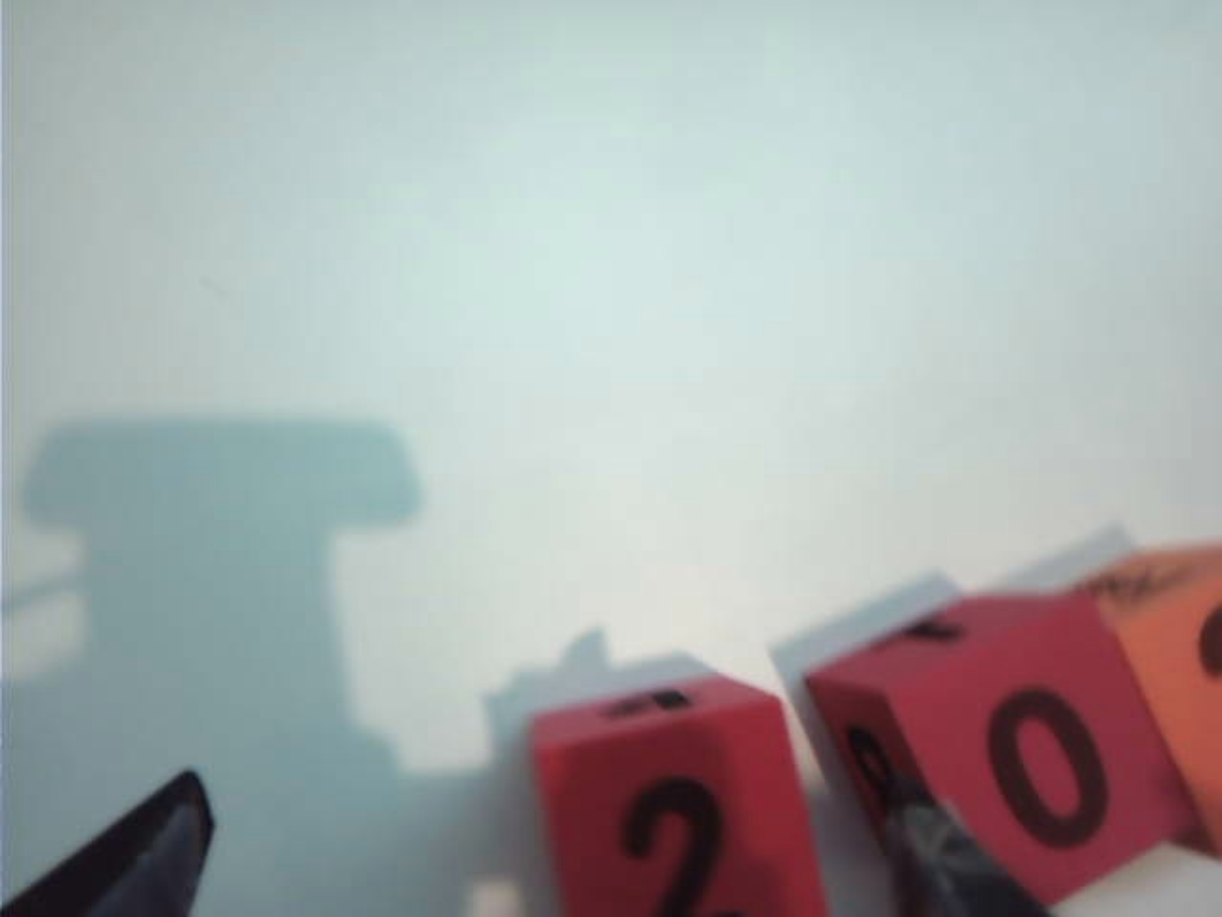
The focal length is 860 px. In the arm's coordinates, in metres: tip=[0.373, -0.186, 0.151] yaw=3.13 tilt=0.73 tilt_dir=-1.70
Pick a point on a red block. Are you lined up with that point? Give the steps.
Red block: at (669, 784)
Spot straight below the gripper: (536, 743)
Gap right in the image ≈ 0.025 m
Gap up in the image ≈ -0.008 m
Image right, in the arm's axes = (cos(yaw), sin(yaw)) = (cos(3.13), sin(3.13)) = (-1.000, 0.012)
Image up, in the arm's axes = (-sin(yaw), cos(yaw)) = (-0.012, -1.000)
Move = gap right * image right + gap up * image up = 0.025 * (-1.000, 0.012) + (-0.008) * (-0.012, -1.000) = (-0.025, 0.008) m
New position = tip + move = (0.373, -0.186) + (-0.025, 0.008) = (0.348, -0.178) m
Distance to move = sqrt((-0.025)^2 + 0.008^2) = 0.026 m
Lined up (within 0.02 m)? 0.026 >= 0.02, so no
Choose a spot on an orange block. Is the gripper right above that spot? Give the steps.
Orange block: at (1159, 597)
Spot straight below the gripper: (536, 743)
Gap right in the image ≈ 0.131 m
Gap up in the image ≈ 0.031 m
Image right, in the arm's axes = (cos(yaw), sin(yaw)) = (cos(3.13), sin(3.13)) = (-1.000, 0.012)
Image up, in the arm's axes = (-sin(yaw), cos(yaw)) = (-0.012, -1.000)
Move = gap right * image right + gap up * image up = 0.131 * (-1.000, 0.012) + 0.031 * (-0.012, -1.000) = (-0.131, -0.029) m
New position = tip + move = (0.373, -0.186) + (-0.131, -0.029) = (0.242, -0.215) m
Distance to move = sqrt((-0.131)^2 + (-0.029)^2) = 0.134 m
Lined up (within 0.02 m)? 0.134 >= 0.02, so no
